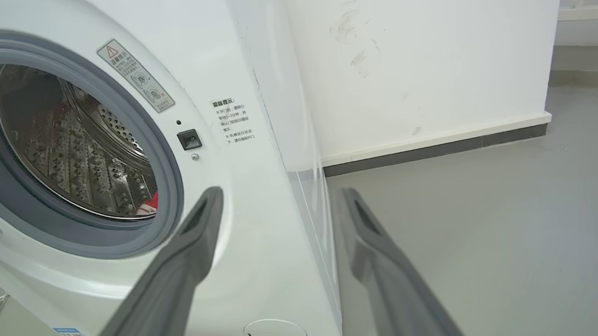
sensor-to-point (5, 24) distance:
25.8 cm
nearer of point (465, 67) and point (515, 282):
Point (515, 282)
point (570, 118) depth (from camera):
97.5 cm
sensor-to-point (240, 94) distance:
27.6 cm
